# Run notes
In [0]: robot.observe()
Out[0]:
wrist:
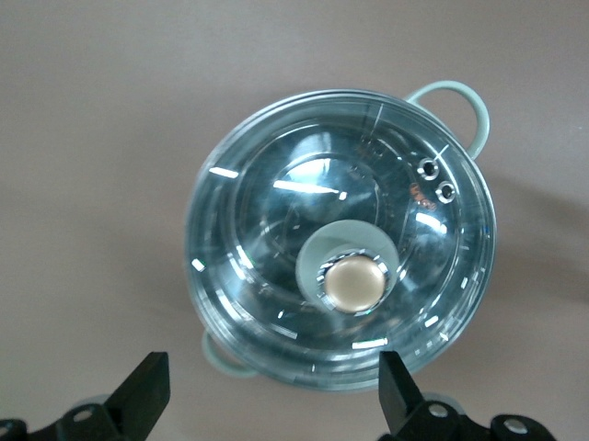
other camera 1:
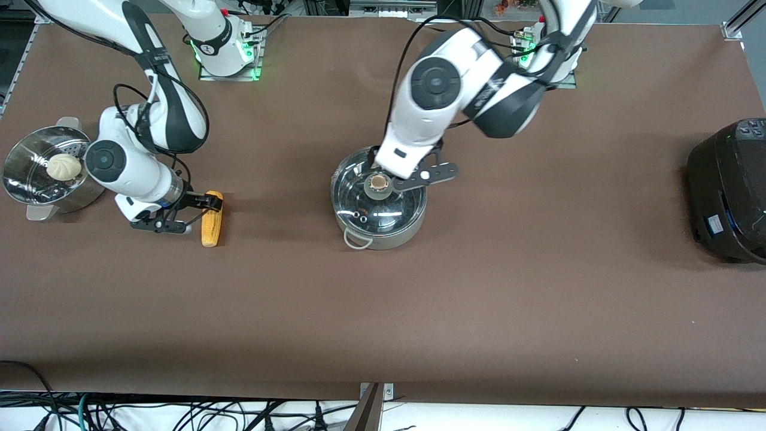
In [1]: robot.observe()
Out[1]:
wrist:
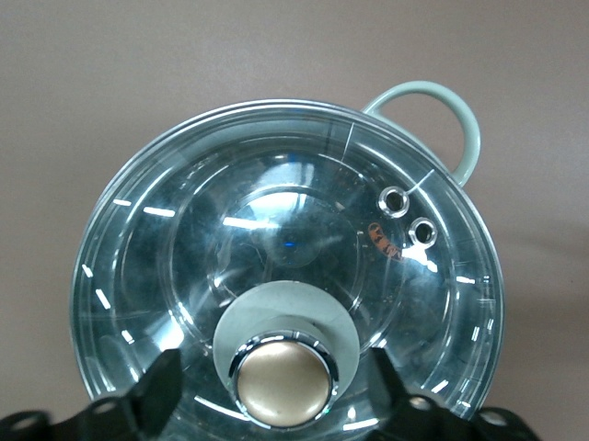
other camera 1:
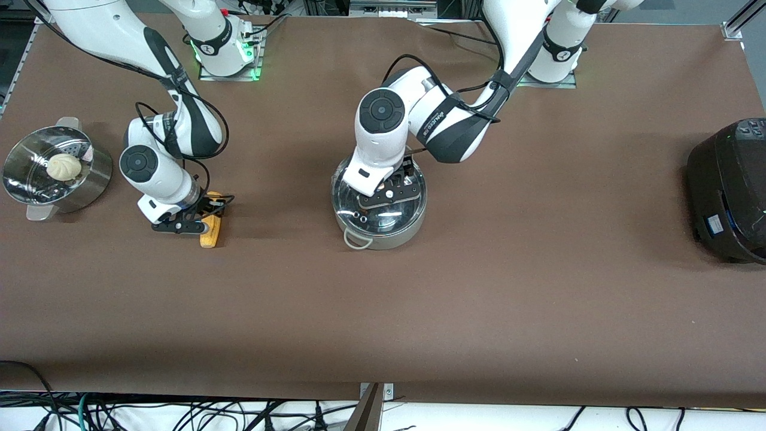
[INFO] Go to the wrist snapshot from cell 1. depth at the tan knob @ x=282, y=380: 0.142 metres
